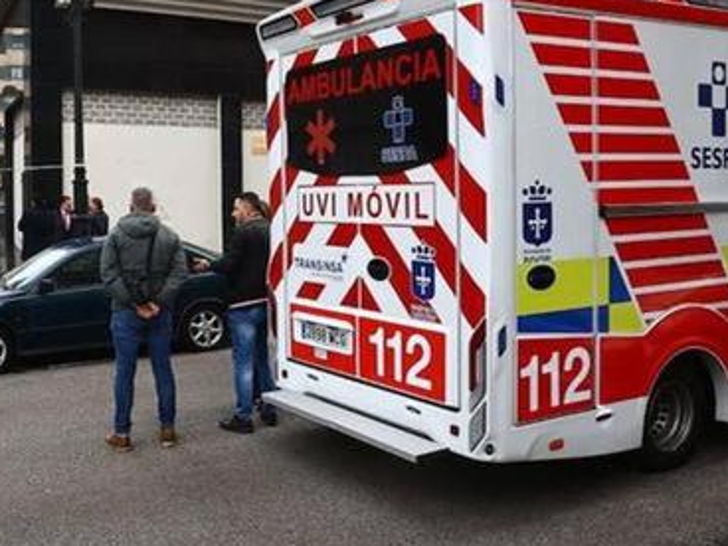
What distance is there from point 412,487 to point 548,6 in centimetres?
287

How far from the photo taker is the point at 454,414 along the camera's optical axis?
5.21 meters

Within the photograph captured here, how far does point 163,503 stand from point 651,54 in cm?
381

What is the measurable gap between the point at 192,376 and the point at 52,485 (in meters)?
3.54

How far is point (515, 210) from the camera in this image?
503 centimetres

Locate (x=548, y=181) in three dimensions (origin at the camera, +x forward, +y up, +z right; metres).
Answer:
(5.15, 0.49, 0.96)

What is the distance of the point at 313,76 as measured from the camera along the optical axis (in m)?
6.19

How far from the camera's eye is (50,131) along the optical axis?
17.4 meters

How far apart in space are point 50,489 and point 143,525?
93 centimetres

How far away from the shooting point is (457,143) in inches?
201

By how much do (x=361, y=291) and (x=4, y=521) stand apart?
2485mm

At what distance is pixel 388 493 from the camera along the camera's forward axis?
5685 mm

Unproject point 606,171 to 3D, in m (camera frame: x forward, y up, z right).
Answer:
(5.41, 0.56, 1.32)

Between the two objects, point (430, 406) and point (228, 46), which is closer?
point (430, 406)

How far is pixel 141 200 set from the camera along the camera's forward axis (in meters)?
6.66

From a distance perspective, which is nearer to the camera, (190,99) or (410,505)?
(410,505)

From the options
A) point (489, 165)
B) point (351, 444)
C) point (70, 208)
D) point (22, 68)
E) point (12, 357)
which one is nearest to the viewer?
point (489, 165)

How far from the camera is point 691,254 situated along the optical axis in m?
5.91

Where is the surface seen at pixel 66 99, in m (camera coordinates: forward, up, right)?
(17.59, 3.33, -5.71)

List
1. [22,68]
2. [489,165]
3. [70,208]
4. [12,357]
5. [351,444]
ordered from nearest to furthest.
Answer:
1. [489,165]
2. [351,444]
3. [12,357]
4. [70,208]
5. [22,68]

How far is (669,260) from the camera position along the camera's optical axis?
5783 millimetres

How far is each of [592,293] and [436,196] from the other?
1.01 metres
